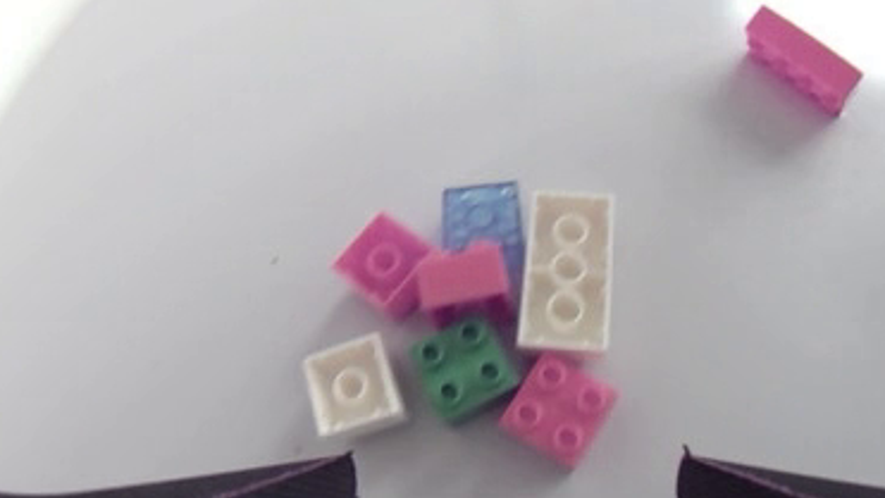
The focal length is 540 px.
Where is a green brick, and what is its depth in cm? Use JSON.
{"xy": [466, 368], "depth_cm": 19.2}
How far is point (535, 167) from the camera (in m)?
0.238
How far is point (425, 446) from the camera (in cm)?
20.5
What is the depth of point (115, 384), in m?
0.226
